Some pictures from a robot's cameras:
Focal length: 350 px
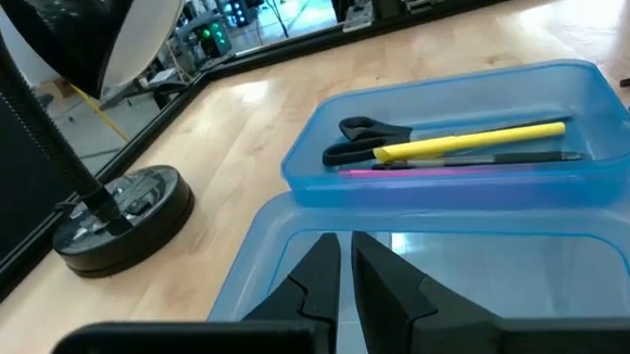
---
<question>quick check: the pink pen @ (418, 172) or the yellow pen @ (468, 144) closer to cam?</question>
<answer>The pink pen is closer to the camera.</answer>
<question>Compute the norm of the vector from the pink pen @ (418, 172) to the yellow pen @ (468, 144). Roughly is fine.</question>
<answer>Roughly 7 cm.</answer>
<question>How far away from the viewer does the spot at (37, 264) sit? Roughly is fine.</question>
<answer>Estimated at 35 cm.</answer>
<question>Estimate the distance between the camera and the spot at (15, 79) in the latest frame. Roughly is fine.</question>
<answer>Maybe 26 cm.</answer>
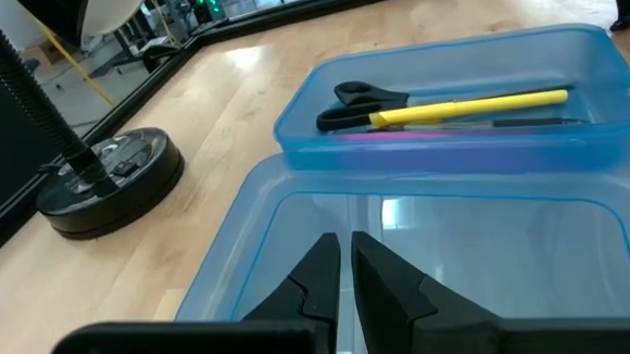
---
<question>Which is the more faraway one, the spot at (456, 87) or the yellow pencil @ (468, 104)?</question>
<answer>The spot at (456, 87) lies farther out.</answer>
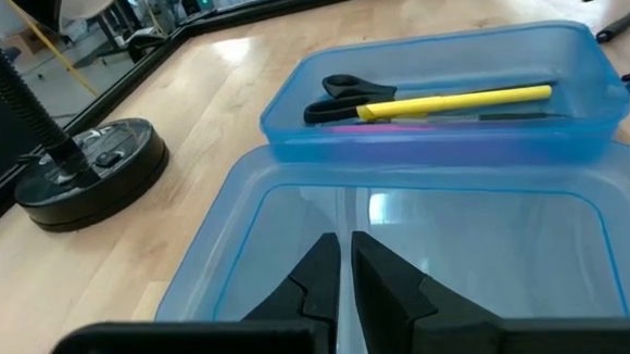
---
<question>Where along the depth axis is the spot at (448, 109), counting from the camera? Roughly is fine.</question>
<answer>The camera is 28 cm from the spot at (448, 109).</answer>
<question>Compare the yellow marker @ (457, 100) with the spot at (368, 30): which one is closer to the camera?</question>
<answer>The nearer one is the yellow marker @ (457, 100).</answer>
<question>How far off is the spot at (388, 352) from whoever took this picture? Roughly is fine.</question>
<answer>The camera is 7 cm from the spot at (388, 352).</answer>
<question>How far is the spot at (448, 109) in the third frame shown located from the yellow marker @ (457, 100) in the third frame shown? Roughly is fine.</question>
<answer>About 1 cm, straight-line.</answer>
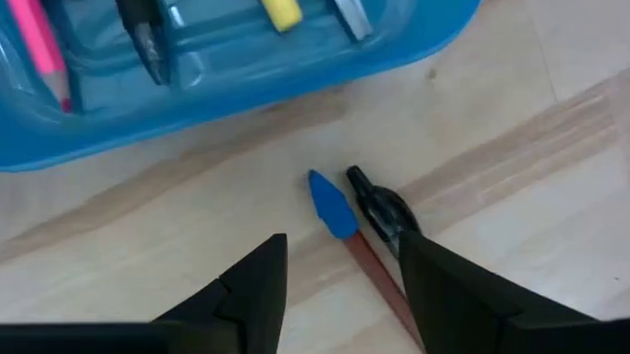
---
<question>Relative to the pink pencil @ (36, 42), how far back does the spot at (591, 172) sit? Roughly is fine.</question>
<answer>The spot at (591, 172) is 5 cm farther back.</answer>
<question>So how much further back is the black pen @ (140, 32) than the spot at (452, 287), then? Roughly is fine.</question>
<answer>Estimated 3 cm.</answer>
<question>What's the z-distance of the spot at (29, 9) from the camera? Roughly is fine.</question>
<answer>Close to 10 cm.</answer>
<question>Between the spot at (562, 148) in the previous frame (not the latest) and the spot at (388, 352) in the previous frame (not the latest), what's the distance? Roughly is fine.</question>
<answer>Roughly 19 cm.</answer>
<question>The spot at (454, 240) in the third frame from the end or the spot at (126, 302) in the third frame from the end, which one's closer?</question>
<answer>The spot at (454, 240) in the third frame from the end, by the look of it.</answer>
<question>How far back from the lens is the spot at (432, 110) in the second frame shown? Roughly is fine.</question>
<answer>It's roughly 28 cm from the lens.</answer>
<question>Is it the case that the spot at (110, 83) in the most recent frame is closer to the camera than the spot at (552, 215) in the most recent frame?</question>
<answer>yes</answer>
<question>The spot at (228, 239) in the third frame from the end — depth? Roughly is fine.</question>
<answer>That's 23 cm.</answer>
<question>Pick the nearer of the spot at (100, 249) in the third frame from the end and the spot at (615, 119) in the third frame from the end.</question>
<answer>Should be the spot at (615, 119) in the third frame from the end.</answer>
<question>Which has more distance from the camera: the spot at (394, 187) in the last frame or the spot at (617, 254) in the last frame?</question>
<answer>I think the spot at (617, 254) in the last frame.</answer>
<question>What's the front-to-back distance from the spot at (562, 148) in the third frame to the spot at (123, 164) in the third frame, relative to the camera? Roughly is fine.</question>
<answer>It's 9 cm farther away.</answer>
